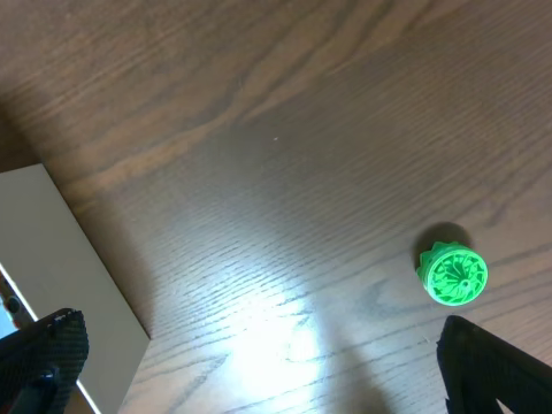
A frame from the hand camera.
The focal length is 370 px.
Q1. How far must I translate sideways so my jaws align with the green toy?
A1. 16 cm to the right

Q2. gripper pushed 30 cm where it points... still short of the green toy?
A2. no

